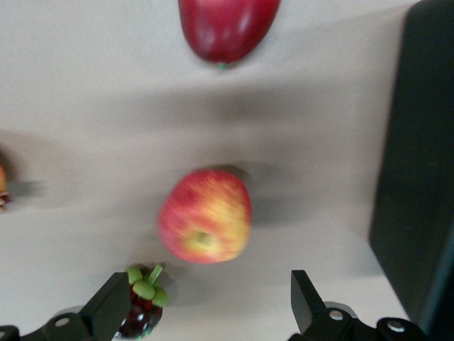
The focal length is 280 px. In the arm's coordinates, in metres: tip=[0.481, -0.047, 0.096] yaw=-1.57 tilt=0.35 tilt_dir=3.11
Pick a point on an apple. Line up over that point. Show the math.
Apple: at (205, 216)
Spot straight below the gripper: (214, 240)
Gap right in the picture ≈ -0.006 m
Gap up in the picture ≈ 0.017 m
Picture right, in the arm's axes = (cos(yaw), sin(yaw)) = (cos(-1.57), sin(-1.57)) = (0.001, -1.000)
Picture up, in the arm's axes = (-sin(yaw), cos(yaw)) = (1.000, 0.001)
Move = gap right × picture right + gap up × picture up = -0.006 × (0.001, -1.000) + 0.017 × (1.000, 0.001) = (0.017, 0.006) m
New position = tip + move = (0.481, -0.047) + (0.017, 0.006) = (0.498, -0.041) m
Distance to move = √(0.017² + 0.006²) = 0.018 m
Lined up before moving (within 0.02 m)? 0.018 < 0.02, so yes
